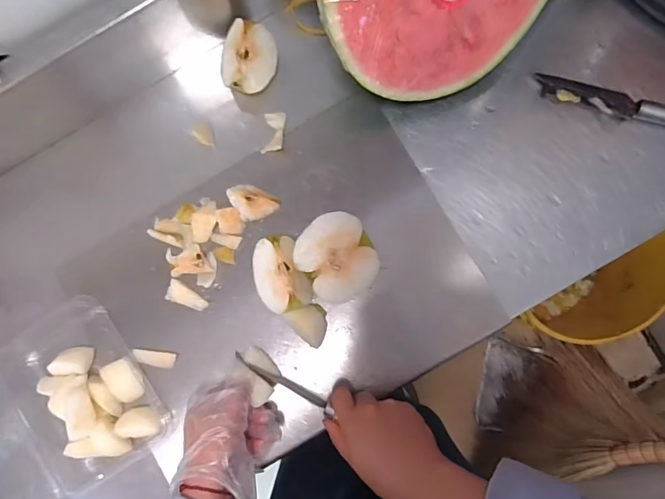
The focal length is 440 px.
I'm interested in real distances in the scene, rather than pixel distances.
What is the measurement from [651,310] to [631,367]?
345 millimetres

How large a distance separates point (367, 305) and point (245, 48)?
11.61 inches

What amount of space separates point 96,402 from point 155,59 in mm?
369

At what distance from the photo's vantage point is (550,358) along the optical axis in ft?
3.755

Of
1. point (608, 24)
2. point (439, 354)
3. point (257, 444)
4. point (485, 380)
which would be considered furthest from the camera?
point (485, 380)

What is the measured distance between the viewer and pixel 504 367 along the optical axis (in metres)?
1.203

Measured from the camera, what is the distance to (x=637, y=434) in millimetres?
881

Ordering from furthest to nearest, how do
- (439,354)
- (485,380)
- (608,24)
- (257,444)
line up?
1. (485,380)
2. (608,24)
3. (439,354)
4. (257,444)

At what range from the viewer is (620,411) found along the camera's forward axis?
3.078 ft

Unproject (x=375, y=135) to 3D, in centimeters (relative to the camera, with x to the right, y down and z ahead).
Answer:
(4.7, -12.2, 48.9)

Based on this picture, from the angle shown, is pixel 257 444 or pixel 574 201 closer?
pixel 257 444

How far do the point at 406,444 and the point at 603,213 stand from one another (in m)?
0.322

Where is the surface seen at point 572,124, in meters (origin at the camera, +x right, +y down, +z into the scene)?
(0.260, -0.132, 0.483)

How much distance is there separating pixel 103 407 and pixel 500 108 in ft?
1.717

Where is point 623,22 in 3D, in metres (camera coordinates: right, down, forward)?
(0.319, -0.246, 0.499)

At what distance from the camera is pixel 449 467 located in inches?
14.06

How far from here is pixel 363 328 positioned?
1.525ft

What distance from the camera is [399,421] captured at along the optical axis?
384 millimetres

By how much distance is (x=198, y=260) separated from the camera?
458 millimetres

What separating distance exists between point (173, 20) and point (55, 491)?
0.500 m

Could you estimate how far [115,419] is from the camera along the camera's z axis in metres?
0.450

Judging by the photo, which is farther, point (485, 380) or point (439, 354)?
point (485, 380)

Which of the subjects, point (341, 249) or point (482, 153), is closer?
point (341, 249)
